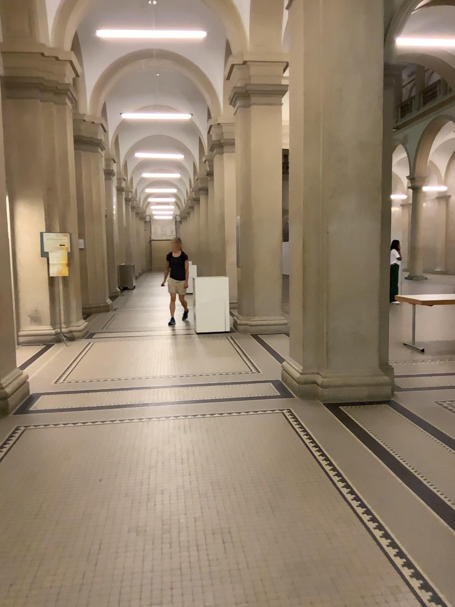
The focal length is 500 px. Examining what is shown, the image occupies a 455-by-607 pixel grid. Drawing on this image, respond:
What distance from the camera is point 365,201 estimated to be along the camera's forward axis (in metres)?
4.81

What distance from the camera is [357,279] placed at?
4.85 meters

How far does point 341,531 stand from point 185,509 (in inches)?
34.0

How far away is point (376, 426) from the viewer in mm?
4113

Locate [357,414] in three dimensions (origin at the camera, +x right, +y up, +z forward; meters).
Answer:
(1.13, -0.99, 4.42)

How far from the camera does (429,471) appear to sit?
328 centimetres

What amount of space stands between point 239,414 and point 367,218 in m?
2.21

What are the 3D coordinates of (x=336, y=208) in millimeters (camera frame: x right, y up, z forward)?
(1028, 885, 4797)

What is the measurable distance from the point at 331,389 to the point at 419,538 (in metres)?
2.32

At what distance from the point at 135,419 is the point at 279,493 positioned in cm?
175

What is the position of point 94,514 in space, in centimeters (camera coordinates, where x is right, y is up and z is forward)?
(-75, -119, 281)

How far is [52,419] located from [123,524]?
76.8 inches

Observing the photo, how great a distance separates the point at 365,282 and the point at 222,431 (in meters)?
2.00

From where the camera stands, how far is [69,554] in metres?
2.45

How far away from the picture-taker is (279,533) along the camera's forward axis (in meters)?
2.60

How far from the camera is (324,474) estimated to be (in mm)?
3268

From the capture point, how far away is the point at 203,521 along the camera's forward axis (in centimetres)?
273

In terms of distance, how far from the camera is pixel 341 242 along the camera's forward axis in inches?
189
